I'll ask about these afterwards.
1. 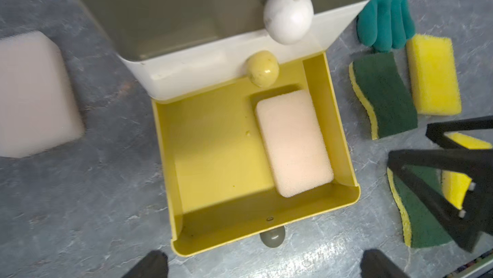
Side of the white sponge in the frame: left.
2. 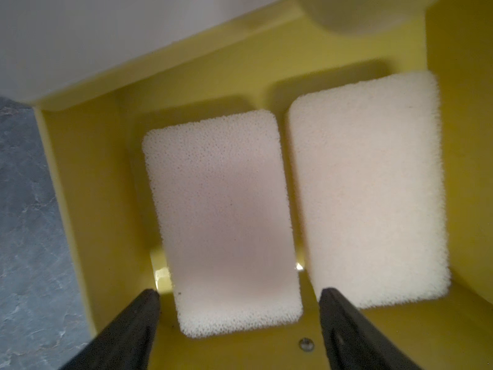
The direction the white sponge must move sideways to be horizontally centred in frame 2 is left.
